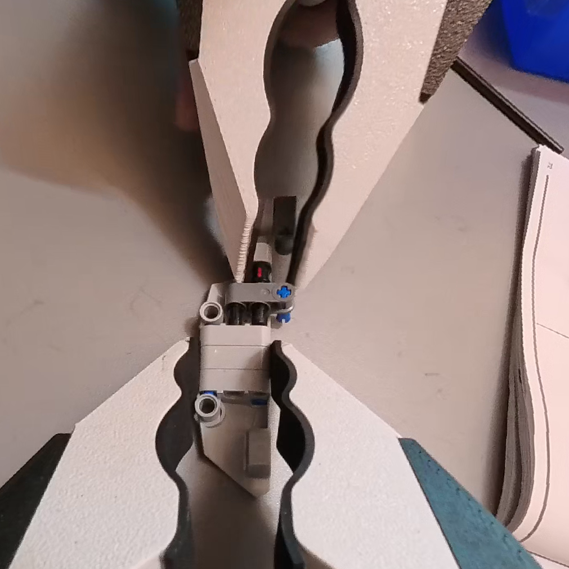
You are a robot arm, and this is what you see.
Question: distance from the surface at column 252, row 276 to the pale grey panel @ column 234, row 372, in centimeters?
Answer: I get 3.6 centimeters.

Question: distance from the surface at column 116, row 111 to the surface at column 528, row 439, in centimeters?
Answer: I get 19.8 centimeters.

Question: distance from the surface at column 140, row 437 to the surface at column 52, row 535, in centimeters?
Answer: I get 2.6 centimeters.

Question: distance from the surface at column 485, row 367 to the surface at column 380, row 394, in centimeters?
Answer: I get 5.1 centimeters.

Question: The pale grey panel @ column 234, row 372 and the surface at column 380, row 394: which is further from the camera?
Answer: I think the surface at column 380, row 394.

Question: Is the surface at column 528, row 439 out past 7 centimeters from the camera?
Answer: yes

